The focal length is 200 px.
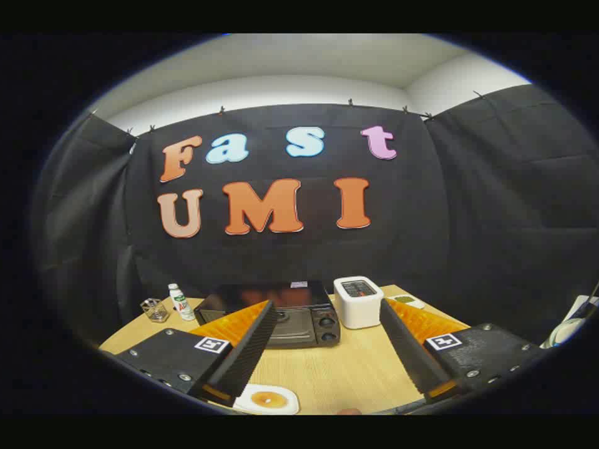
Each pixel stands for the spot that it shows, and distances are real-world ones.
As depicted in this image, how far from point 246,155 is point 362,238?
72.0cm

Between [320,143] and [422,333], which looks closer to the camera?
[422,333]

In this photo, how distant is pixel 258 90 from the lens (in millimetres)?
1201

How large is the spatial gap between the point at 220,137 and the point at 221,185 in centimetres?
30.7

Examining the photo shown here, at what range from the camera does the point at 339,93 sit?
4.002 feet

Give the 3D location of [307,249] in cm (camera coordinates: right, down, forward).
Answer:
(3.4, 13.1, 92.1)

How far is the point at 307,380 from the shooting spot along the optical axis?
33.3cm

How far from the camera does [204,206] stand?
3.027 ft

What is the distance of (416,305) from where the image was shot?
635 millimetres

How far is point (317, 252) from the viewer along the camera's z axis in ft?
3.023

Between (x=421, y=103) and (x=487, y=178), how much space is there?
0.971 metres

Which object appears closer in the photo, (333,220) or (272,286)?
(272,286)

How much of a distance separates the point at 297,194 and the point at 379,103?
1146mm

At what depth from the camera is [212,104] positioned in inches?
46.61

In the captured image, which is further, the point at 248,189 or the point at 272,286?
the point at 248,189

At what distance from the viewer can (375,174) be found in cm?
92.0

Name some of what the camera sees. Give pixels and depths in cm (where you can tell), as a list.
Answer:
- small white bottle (180,302): 59.8 cm
- white boxy appliance (358,302): 52.3 cm
- light wooden table (334,374): 34.9 cm
- toaster oven (291,318): 43.5 cm
- small white plate (287,406)
- clear glass cup (155,310)

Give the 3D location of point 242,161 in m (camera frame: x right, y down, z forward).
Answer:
(-0.283, -0.350, 0.920)
